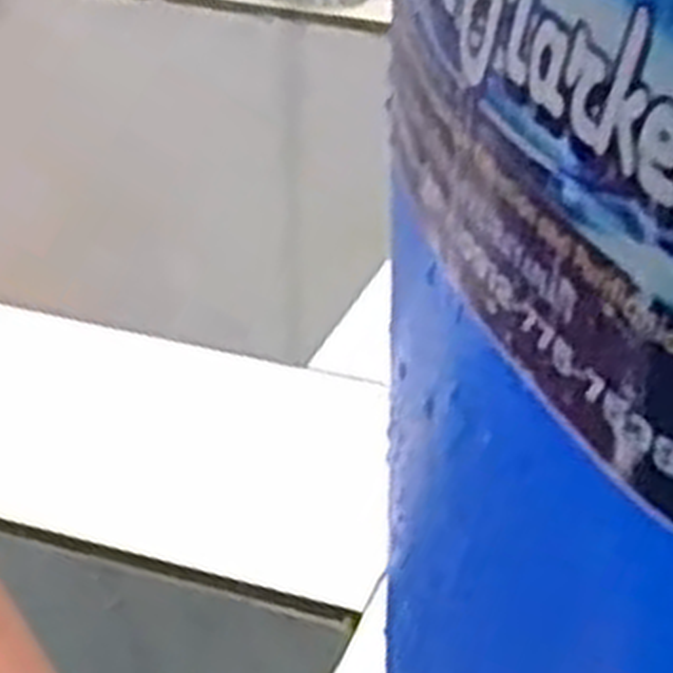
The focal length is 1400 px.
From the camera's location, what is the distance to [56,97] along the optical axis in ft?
3.40

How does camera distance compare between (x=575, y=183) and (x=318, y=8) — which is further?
(x=318, y=8)

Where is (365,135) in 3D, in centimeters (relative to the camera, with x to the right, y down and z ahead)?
(2.0, -13.3, 94.2)

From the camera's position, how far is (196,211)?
1028mm

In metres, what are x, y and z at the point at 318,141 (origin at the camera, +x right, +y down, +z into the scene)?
(-0.012, -0.132, 0.961)

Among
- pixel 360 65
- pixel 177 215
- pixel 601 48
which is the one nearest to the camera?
pixel 601 48

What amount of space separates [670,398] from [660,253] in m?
0.01

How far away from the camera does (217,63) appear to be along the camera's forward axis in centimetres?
97.3

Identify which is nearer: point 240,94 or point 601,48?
point 601,48

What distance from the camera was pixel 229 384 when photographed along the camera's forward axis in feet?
1.97

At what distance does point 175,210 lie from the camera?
103.4 centimetres

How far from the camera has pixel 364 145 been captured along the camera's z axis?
0.95 metres

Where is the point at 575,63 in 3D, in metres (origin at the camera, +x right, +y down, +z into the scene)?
(0.023, -0.026, 0.135)

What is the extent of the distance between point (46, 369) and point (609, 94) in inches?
20.40

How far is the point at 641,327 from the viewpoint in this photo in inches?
5.24

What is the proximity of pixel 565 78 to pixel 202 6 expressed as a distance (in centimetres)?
87.1

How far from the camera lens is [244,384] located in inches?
23.51

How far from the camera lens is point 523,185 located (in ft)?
0.49

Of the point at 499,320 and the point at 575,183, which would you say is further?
the point at 499,320

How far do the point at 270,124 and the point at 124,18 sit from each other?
128 mm

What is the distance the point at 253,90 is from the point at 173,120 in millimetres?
69

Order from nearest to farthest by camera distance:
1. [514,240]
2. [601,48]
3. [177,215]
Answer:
1. [601,48]
2. [514,240]
3. [177,215]

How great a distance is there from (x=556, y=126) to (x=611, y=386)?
0.03 meters
